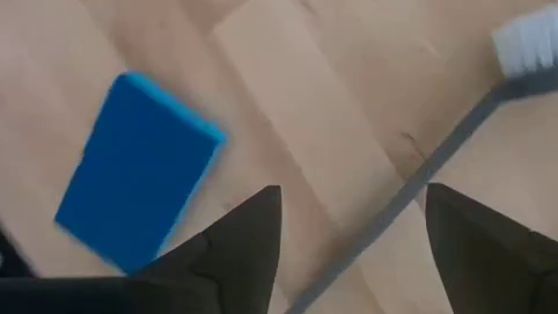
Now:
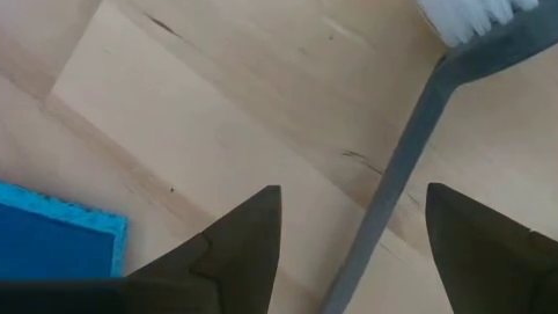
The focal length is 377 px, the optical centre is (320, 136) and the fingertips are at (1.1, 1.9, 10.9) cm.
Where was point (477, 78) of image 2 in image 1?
[518, 98]
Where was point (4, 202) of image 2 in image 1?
[148, 94]
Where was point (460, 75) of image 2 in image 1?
[507, 95]
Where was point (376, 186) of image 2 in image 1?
[418, 166]
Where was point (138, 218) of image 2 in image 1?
[235, 133]
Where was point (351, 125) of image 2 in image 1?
[414, 115]
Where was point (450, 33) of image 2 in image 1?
[508, 63]
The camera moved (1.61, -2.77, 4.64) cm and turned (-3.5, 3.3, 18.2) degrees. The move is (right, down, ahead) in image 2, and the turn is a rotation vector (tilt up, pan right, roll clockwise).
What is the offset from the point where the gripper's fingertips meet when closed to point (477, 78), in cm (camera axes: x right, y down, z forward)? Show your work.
In image 1: (518, 98)
Lens distortion: small
With the camera's turn undone = (518, 98) rotated by (3.5, -3.3, -18.2) degrees = (469, 20)
Shift in y = 20 - 78 = -58 px
Pixels from centre = 20 - 136 = -116 px
Depth = (focal length * move down - pixels from centre * move ahead) / shift = (377 * (-2.77) - (-116) * 4.64) / (-58) = (-1044.29 - (-538.24)) / (-58) = -506.05 / (-58) = 8.7 cm
Right of the camera = (x - centre x) * depth / focal length = (477 - 320) * 8.7 / 377 = 3.6 cm
Down from the camera = (y - centre y) * depth / focal length = (78 - 136) * 8.7 / 377 = -1.3 cm
From the fingertips = (right, down, depth) - fingertips = (3.6, -1.3, 8.7) - (1.1, 1.9, 10.9) = (2.5, -3.2, -2.2) cm
If I closed now, would that point be between the fingertips? no
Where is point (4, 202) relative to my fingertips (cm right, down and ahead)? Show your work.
In image 1: (148, 94)
Lens distortion: small
With the camera's turn undone = (148, 94) rotated by (3.5, -3.3, -18.2) degrees = (112, 131)
Shift in x = 112 - 4 = 108 px
Pixels from centre = 112 - 320 = -208 px
Depth = (focal length * move right - pixels from centre * move ahead) / shift = (377 * 1.61 - (-208) * 4.64) / 108 = (606.97 - (-965.12)) / 108 = 1572.09 / 108 = 14.6 cm
Right of the camera: about -12.4 cm
Down from the camera: about 2.6 cm
From the fingertips = (right, down, depth) - fingertips = (-12.4, 2.6, 14.6) - (1.1, 1.9, 10.9) = (-13.5, 0.7, 3.7) cm
If I closed now, would that point be between the fingertips? no
